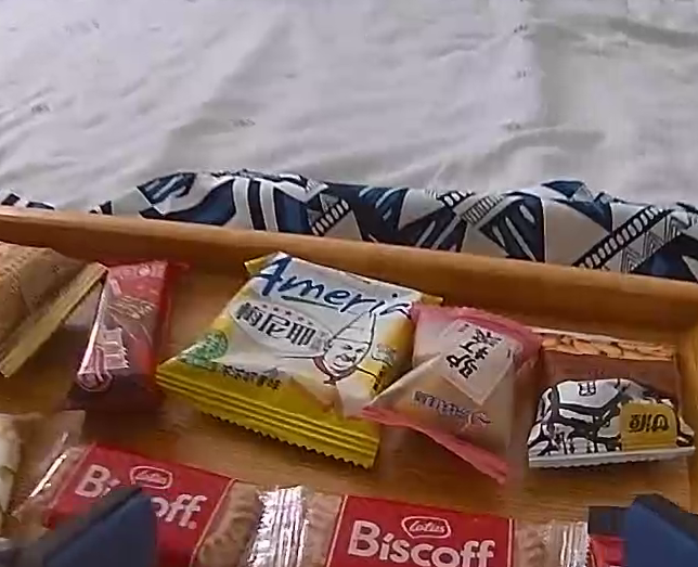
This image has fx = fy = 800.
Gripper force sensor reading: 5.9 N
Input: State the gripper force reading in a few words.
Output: 5.9 N
Input: depth from camera for the pink pack near column 468, row 376
Output: 9.3 inches
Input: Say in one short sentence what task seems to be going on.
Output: The gripper seems to be picking up or arranging wrapped snacks on a wooden tray.
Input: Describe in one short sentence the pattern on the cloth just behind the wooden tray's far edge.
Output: It has a dark blue and white geometric pattern with stripes and triangles.
Input: Depth to the dark red bar near column 127, row 333, please.
Output: 10.6 inches
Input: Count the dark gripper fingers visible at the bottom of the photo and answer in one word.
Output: Two
